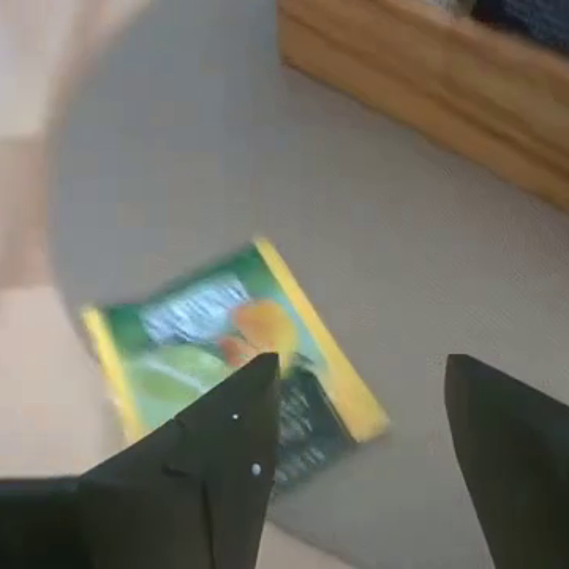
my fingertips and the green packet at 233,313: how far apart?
Roughly 2.5 in.
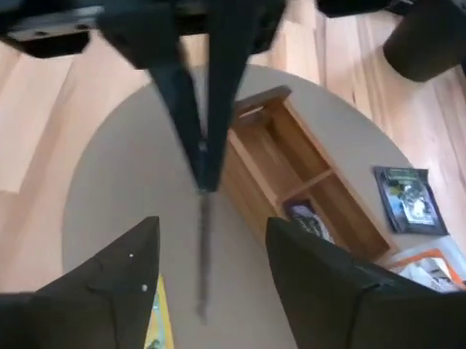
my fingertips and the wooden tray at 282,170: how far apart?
Roughly 8.2 in.
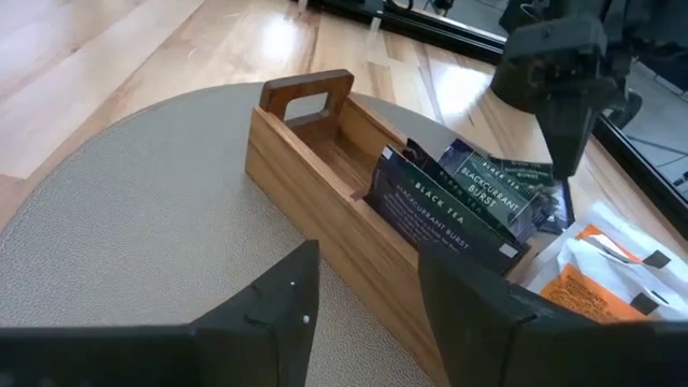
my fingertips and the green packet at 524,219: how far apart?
Roughly 3.3 in.
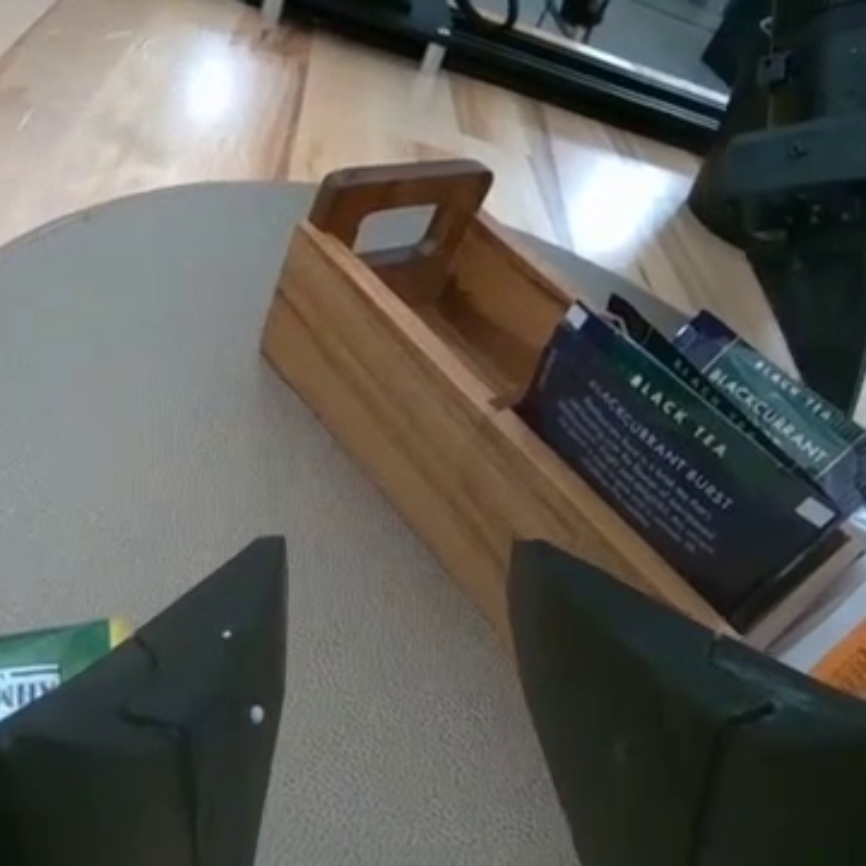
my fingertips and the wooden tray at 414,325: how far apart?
Roughly 4.4 in.
